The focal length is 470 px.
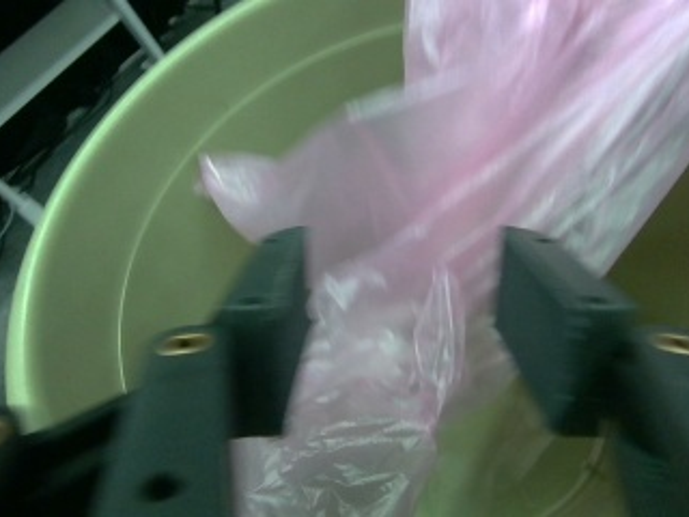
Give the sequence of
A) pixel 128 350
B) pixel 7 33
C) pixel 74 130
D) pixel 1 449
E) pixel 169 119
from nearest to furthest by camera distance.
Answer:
pixel 1 449 < pixel 128 350 < pixel 169 119 < pixel 7 33 < pixel 74 130

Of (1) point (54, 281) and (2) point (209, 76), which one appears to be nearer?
(1) point (54, 281)

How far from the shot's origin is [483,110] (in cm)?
13.0

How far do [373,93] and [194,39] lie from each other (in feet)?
0.260

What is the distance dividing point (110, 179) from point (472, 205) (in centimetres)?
12.4

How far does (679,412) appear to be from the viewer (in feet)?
0.174

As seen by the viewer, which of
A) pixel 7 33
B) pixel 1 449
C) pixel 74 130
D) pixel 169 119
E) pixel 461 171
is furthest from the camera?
pixel 74 130

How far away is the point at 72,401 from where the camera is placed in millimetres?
122

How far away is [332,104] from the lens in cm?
21.6

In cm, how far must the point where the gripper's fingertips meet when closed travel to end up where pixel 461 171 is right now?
4.2

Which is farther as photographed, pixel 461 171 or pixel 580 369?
pixel 461 171

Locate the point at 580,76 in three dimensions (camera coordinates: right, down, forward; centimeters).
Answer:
(6.1, -4.7, 11.8)

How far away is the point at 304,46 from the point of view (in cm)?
20.0

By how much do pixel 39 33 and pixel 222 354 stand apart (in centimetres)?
201.5

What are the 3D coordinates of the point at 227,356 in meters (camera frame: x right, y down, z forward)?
(-0.017, 0.015, 0.071)

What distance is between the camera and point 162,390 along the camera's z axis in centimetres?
6.1

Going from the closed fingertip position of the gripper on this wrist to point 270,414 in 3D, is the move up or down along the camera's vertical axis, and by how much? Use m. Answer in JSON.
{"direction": "down", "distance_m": 0.020}

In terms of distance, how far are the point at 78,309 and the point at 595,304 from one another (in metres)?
0.140

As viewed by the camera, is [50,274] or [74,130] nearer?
[50,274]

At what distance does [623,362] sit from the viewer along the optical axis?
0.067 meters

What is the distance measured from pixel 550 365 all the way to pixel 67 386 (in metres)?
0.117

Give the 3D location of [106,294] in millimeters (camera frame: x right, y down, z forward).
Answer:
(-78, 12, 157)

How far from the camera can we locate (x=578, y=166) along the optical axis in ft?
0.381

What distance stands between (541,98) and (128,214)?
0.467ft

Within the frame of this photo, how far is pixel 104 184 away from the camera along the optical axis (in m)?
0.165

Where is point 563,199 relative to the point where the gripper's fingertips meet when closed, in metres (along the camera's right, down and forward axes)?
(0.041, -0.023, 0.005)

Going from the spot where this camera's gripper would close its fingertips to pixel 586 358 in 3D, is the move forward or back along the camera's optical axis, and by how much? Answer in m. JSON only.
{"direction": "back", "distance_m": 0.042}
